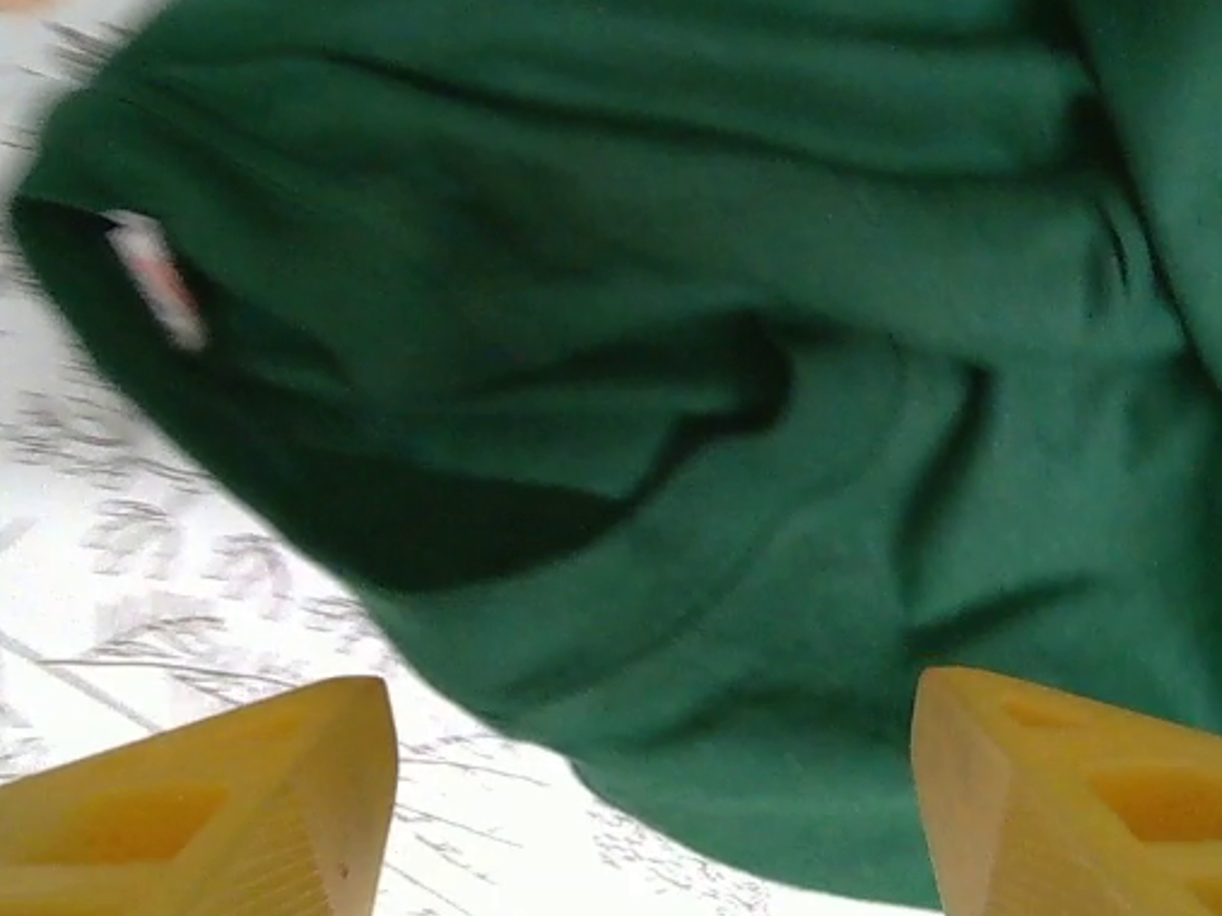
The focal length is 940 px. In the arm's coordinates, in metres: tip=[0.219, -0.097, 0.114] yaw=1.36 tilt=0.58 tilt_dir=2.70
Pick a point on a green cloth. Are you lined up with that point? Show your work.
Green cloth: pixel (786, 249)
Where the gripper would land: (584, 598)
Offset right in the picture: about 0.040 m
Offset up in the picture: about 0.067 m
Picture right, in the arm's axes = (cos(yaw), sin(yaw)) = (cos(1.36), sin(1.36)) = (0.209, 0.978)
Picture up, in the arm's axes = (-sin(yaw), cos(yaw)) = (-0.978, 0.209)
Move = offset right * picture right + offset up * picture up = 0.040 * (0.209, 0.978) + 0.067 * (-0.978, 0.209) = (-0.057, 0.053) m
Target = tip + move = (0.219, -0.097) + (-0.057, 0.053) = (0.162, -0.044) m
Distance to move = sqrt((-0.057)^2 + 0.053^2) = 0.078 m
Lined up (within 0.02 m)? 0.078 >= 0.02, so no
